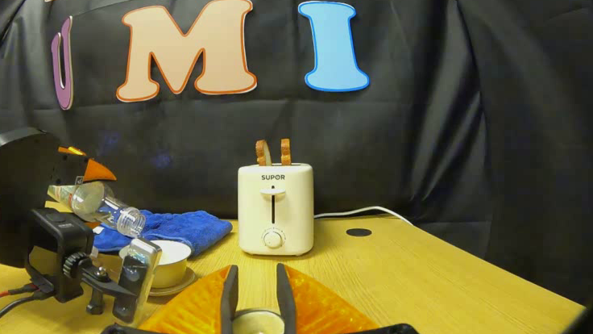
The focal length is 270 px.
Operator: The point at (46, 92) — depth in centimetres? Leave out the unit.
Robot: 51.1
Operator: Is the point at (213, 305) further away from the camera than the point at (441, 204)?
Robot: no
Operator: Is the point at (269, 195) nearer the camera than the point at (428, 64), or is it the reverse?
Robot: point at (269, 195)
